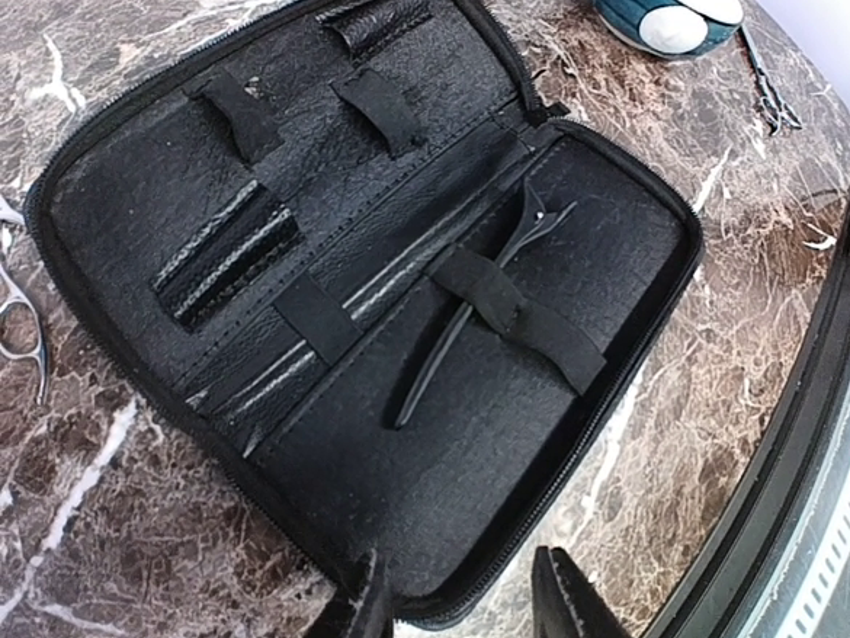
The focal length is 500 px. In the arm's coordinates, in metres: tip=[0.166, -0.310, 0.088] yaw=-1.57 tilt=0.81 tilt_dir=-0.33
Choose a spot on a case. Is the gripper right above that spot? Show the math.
Case: at (346, 180)
Where the gripper would land: (399, 536)
Offset right in the picture ≈ -0.024 m
Offset up in the picture ≈ 0.128 m
Picture right, in the arm's axes = (cos(yaw), sin(yaw)) = (cos(-1.57), sin(-1.57)) = (0.001, -1.000)
Picture up, in the arm's axes = (-sin(yaw), cos(yaw)) = (1.000, 0.001)
Move = offset right × picture right + offset up × picture up = -0.024 × (0.001, -1.000) + 0.128 × (1.000, 0.001) = (0.128, 0.024) m
Target = tip + move = (0.166, -0.310) + (0.128, 0.024) = (0.294, -0.286) m
Distance to move = √(0.128² + 0.024²) = 0.130 m
Lined up (within 0.02 m)? 0.130 ≥ 0.02, so no
